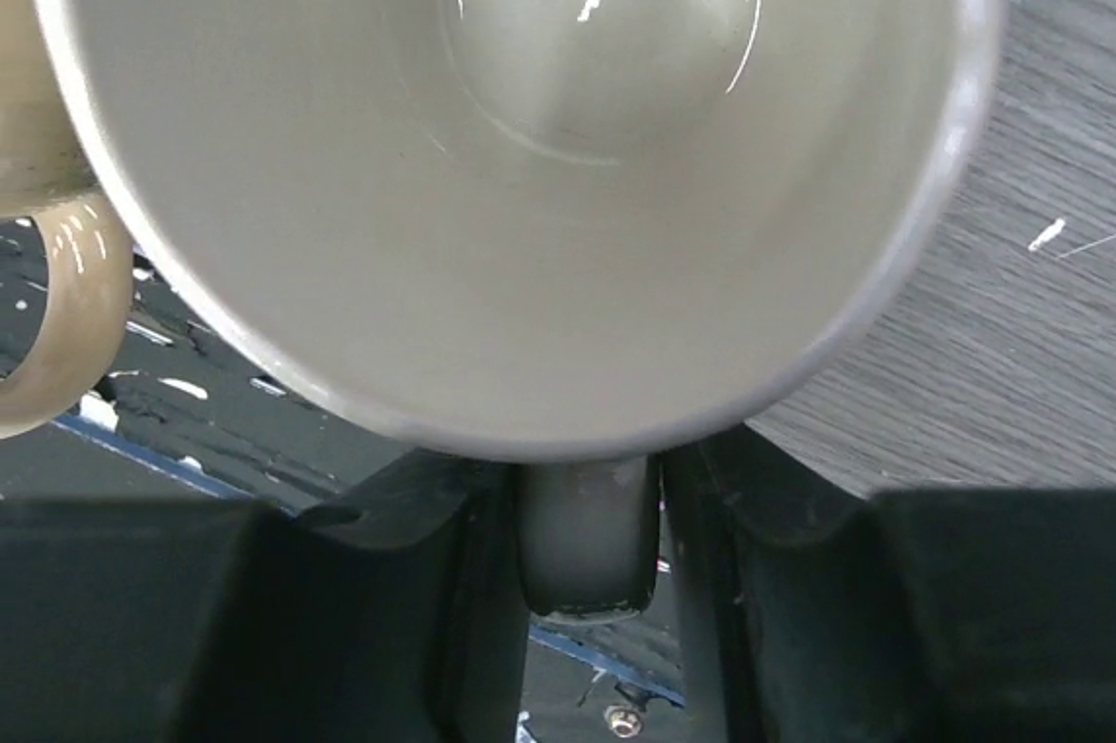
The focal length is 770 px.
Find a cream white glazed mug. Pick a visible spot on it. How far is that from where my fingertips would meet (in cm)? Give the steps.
Where the fingertips would meet: at (602, 375), depth ≈ 14.9 cm
Cream white glazed mug: at (535, 127), depth ≈ 13.9 cm
Ahead = object depth - fingertip depth = 13.9 - 14.9 = -1.0 cm
Right of the fingertips ≈ -1.2 cm
Down from the fingertips ≈ -4.6 cm
Total distance = √(ahead² + right² + down²) = √((-1.0)² + (-1.2)² + (-4.6)²) = 4.9 cm
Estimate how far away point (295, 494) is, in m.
0.216
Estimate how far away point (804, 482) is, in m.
0.085
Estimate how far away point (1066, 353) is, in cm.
15.7
